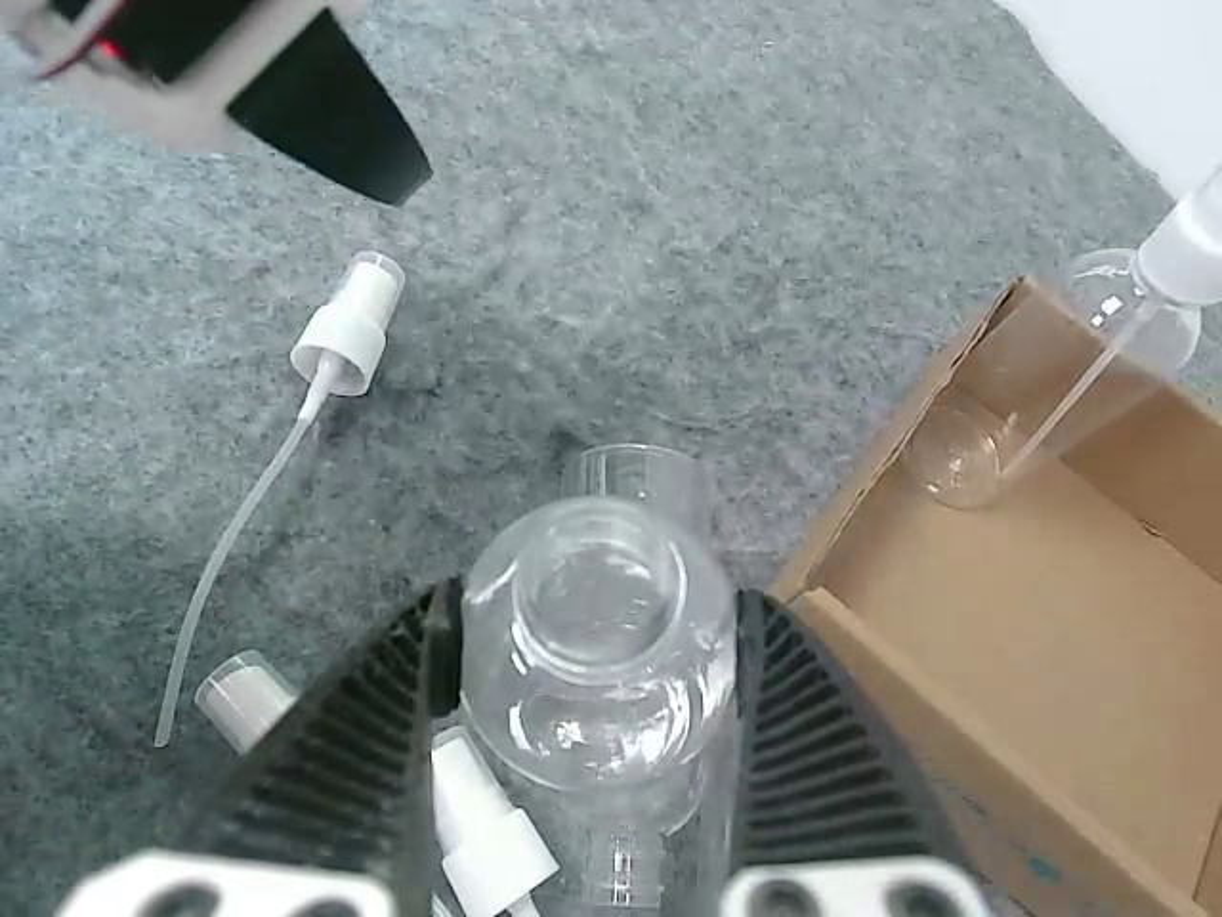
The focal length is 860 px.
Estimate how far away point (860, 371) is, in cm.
30.1
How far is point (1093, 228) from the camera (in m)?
0.369
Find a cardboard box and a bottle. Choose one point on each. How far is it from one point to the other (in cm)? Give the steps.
Cardboard box: pixel (1033, 635), depth: about 29.5 cm
Bottle: pixel (1062, 367), depth: about 26.6 cm
Offset in the image plane: about 8.8 cm
Depth offset = 29.5 - 26.6 = 2.9 cm
Straight-line distance = sqrt(offset in the image plane^2 + depth offset^2) = sqrt(8.8^2 + 2.9^2) = 9.3 cm
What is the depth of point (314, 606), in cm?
22.5
